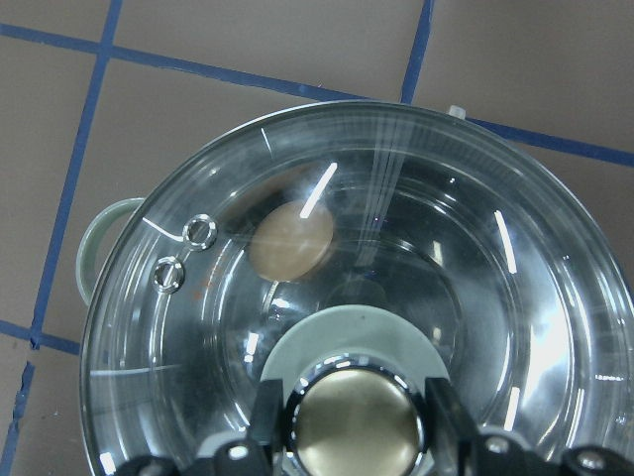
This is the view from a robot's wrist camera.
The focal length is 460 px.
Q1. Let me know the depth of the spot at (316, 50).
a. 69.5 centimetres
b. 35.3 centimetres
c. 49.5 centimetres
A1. b

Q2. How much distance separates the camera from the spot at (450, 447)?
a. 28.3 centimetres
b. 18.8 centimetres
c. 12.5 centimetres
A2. c

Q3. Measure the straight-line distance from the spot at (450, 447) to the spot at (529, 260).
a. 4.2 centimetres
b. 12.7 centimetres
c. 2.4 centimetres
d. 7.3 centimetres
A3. b

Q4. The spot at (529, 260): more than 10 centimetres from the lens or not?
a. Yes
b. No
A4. a

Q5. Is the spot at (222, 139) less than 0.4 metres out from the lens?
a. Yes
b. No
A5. a

